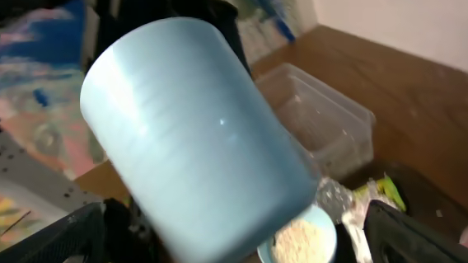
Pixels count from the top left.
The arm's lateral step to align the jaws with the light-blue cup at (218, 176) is 5 mm left.
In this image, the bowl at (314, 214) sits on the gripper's right.
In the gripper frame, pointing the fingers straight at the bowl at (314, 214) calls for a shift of 121 mm right and 227 mm down.
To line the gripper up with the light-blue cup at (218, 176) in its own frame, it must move 20 mm up.
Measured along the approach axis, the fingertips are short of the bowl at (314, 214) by 251 mm.
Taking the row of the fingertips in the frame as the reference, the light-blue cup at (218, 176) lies above it.
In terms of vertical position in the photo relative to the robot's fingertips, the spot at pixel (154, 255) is further down.
